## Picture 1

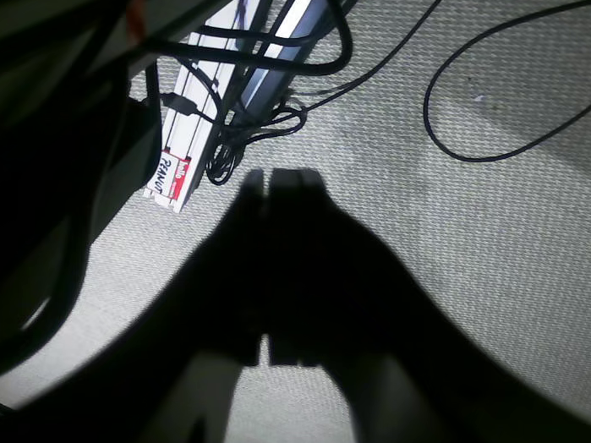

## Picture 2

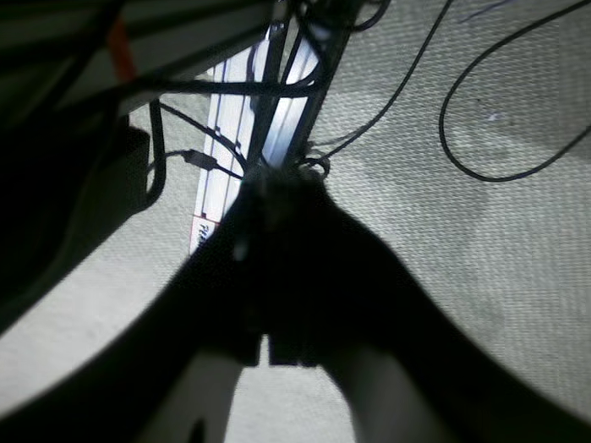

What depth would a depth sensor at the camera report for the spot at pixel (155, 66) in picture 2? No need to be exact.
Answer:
Seen from the camera, the spot at pixel (155, 66) in picture 2 lies at a depth of 9 in.
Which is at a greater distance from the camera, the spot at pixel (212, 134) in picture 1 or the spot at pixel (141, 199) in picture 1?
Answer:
Of the spot at pixel (212, 134) in picture 1 and the spot at pixel (141, 199) in picture 1, the one with the larger depth is the spot at pixel (141, 199) in picture 1.
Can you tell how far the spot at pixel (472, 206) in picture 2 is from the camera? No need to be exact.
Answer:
The estimated depth of the spot at pixel (472, 206) in picture 2 from the camera is 23 in.
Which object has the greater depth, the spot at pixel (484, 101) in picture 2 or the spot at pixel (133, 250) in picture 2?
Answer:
Between the spot at pixel (484, 101) in picture 2 and the spot at pixel (133, 250) in picture 2, the more distant from the lens is the spot at pixel (133, 250) in picture 2.
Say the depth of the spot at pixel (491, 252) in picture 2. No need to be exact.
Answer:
From the lens, the spot at pixel (491, 252) in picture 2 is about 24 in away.
